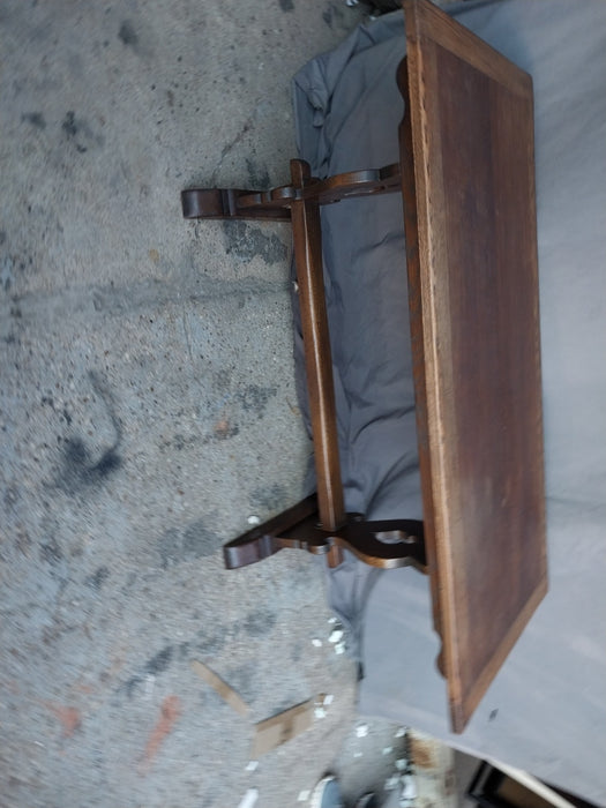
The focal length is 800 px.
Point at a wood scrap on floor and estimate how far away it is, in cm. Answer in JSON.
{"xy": [283, 727], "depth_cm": 132.6}
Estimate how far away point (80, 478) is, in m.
0.999
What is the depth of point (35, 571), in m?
0.966
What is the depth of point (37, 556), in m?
0.966
